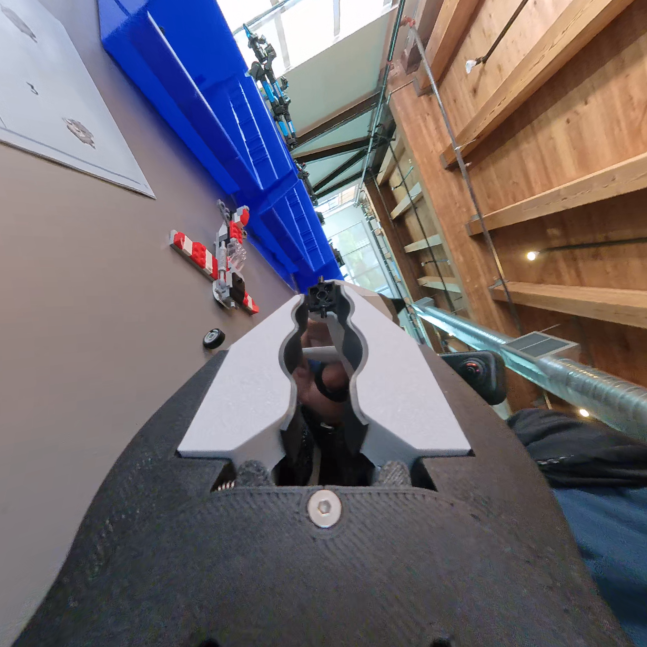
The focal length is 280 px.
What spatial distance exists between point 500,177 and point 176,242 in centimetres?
490.4

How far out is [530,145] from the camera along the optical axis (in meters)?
3.193

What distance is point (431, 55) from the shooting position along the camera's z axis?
3702 mm

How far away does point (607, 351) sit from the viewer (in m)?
3.397

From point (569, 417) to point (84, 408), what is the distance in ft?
1.684

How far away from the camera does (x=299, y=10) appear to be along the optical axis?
2.970 meters

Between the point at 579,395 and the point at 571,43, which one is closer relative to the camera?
the point at 571,43

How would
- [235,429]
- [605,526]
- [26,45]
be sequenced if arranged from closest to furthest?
[235,429]
[26,45]
[605,526]

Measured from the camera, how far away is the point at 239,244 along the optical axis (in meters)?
0.264

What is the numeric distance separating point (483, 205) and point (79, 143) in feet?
17.895

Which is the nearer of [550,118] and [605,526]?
[605,526]

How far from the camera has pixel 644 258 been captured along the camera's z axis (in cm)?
256.8

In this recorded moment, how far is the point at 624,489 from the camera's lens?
269 millimetres

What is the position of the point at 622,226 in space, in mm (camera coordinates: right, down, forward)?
(2829, -921, 2643)

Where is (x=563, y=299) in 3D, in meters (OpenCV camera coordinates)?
(2.837, -0.287, 3.308)

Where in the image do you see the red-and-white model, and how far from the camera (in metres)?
(225, 261), 0.247 metres

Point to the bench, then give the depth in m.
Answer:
(82, 349), 0.113 m

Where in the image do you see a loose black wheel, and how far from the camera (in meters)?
(213, 337), 0.192 meters

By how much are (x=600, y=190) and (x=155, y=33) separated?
3.397m

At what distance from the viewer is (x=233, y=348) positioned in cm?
9.5
